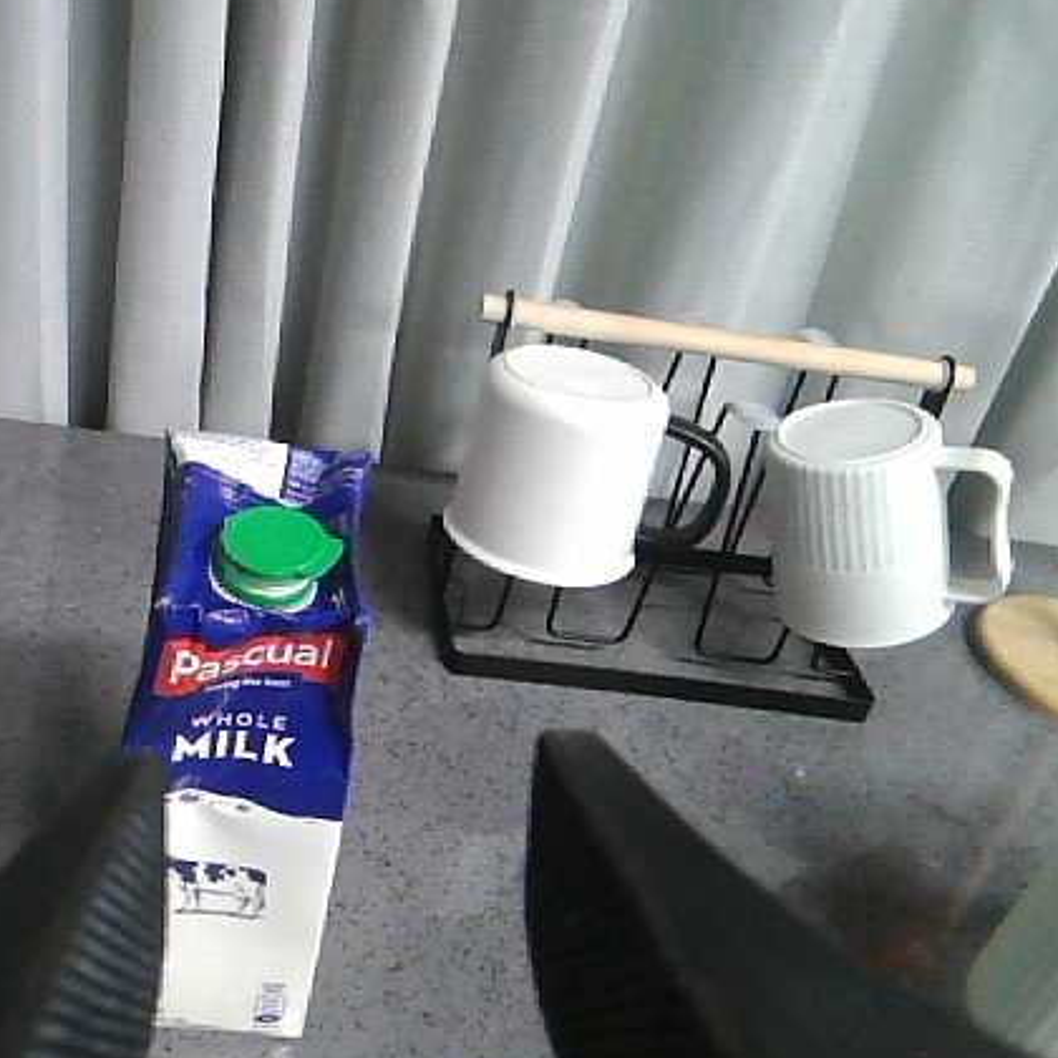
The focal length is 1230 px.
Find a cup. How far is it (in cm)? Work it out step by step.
Position in the image: (855, 515)
Edges: (889, 401), (889, 646)
Span in pixels = 646 - 401 = 245 px
True span ≈ 11.8 cm
Depth = focal length * true span / span in pixels = 1230 * 11.8 / 245 = 59.2 cm
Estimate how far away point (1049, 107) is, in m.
0.713
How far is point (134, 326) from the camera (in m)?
0.739
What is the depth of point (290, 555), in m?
0.348
